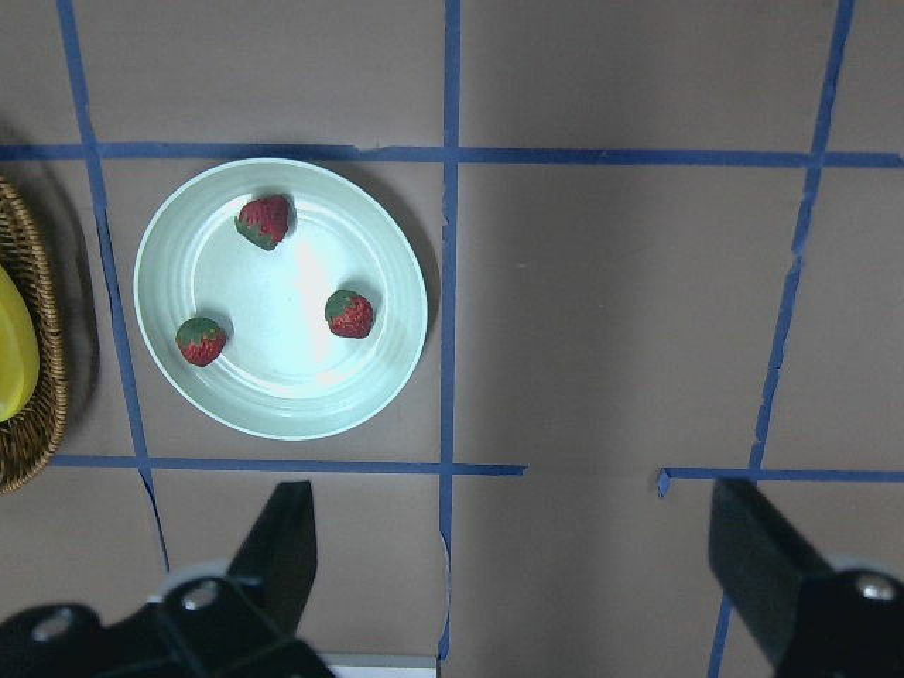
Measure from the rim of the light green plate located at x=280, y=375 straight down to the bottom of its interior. 2.0 cm
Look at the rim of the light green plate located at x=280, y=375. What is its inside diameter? 18.6 cm
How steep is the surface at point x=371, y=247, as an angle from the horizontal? 18 deg
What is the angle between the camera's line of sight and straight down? 20 deg
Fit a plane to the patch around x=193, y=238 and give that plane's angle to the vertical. 70 deg
